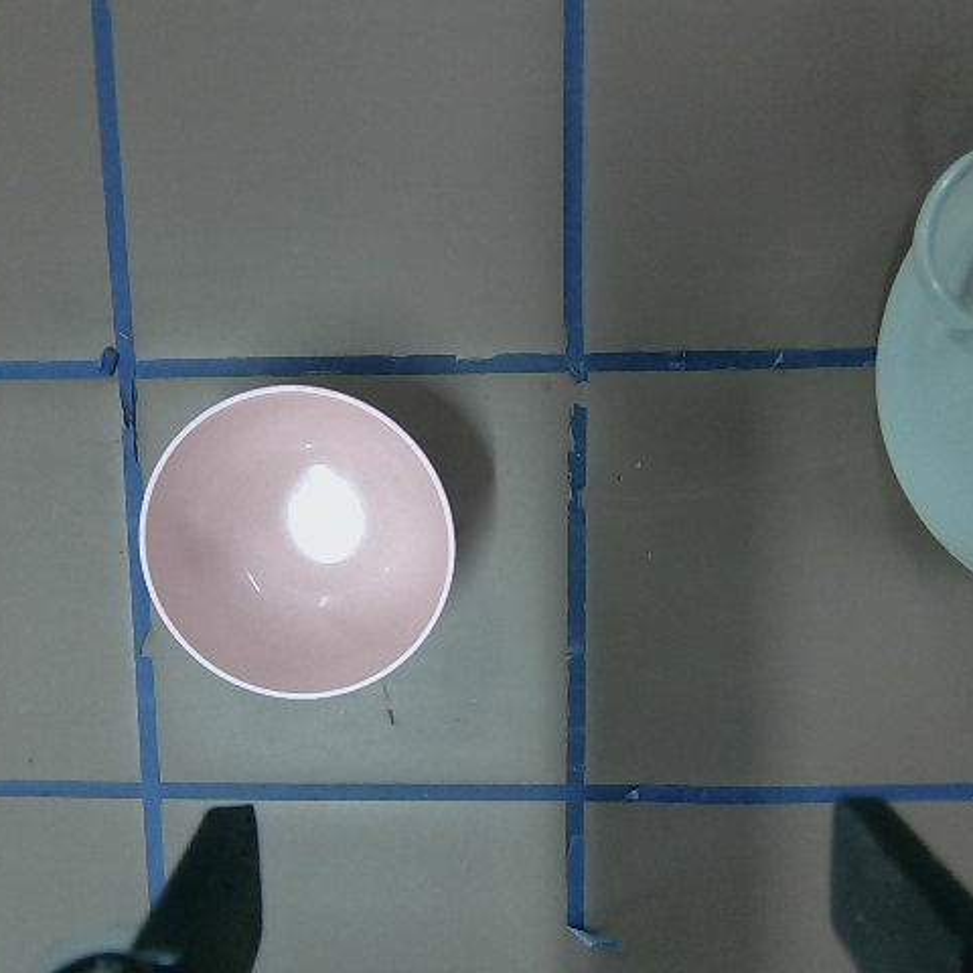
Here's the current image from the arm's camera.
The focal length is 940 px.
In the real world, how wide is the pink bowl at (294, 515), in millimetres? Edge to edge, the pink bowl at (294, 515) spans 147 mm.
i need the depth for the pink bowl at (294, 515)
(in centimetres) From the lens, the pink bowl at (294, 515) is about 49.8 cm away.
